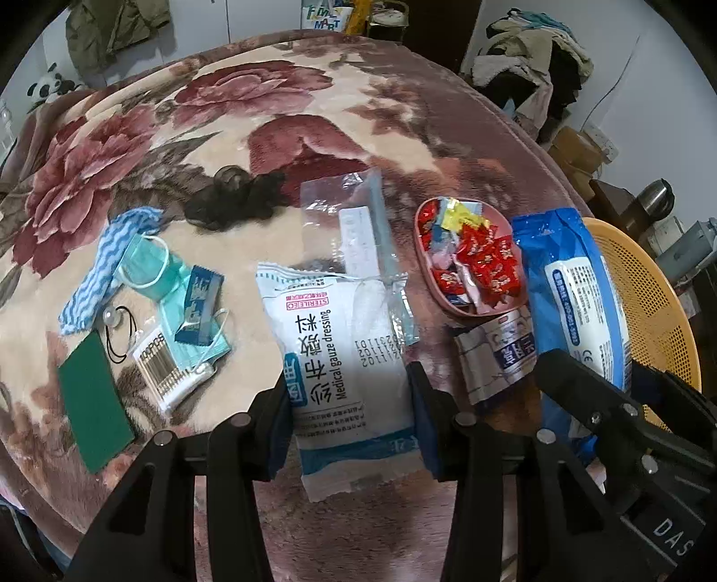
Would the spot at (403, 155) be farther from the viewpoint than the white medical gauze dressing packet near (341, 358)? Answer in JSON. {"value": true}
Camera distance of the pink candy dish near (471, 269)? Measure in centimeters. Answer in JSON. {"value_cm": 24.9}
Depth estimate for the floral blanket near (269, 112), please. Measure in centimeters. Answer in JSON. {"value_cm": 40.9}
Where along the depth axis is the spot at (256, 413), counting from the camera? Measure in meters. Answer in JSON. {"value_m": 0.080}
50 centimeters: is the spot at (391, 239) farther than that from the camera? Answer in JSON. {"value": false}
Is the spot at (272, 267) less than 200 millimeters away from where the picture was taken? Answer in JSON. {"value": true}
